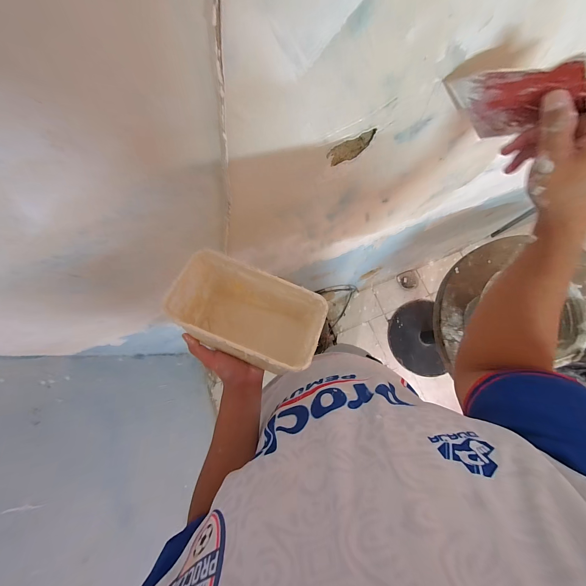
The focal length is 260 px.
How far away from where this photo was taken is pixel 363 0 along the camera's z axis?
187 millimetres

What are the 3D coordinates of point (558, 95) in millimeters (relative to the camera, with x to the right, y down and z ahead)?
(258, -192, 252)

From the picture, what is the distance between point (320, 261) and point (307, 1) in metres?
0.595

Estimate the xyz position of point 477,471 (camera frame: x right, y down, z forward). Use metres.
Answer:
(0.129, 0.125, 0.181)

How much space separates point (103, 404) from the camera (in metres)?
0.745

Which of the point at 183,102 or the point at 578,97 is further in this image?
the point at 578,97

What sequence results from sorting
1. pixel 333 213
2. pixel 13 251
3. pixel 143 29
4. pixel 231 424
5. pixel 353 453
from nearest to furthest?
pixel 143 29 → pixel 353 453 → pixel 13 251 → pixel 231 424 → pixel 333 213

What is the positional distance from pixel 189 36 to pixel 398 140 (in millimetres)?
287

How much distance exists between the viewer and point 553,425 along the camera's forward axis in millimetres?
254

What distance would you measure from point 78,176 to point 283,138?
7.93 inches

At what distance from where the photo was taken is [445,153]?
1.463 ft

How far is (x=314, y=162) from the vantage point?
0.341 metres

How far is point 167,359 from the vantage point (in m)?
1.069

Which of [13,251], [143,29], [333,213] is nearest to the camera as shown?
[143,29]

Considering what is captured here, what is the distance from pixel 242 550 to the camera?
193mm

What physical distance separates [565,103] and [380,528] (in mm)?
403

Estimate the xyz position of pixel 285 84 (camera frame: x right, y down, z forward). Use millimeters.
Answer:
(-7, -182, 227)

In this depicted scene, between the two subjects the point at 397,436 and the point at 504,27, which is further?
the point at 504,27

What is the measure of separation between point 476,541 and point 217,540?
0.188 metres

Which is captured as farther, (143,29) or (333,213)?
(333,213)

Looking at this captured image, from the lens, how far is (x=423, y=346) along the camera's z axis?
148.5 centimetres

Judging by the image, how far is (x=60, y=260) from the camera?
1.078 ft

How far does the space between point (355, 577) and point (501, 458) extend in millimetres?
128
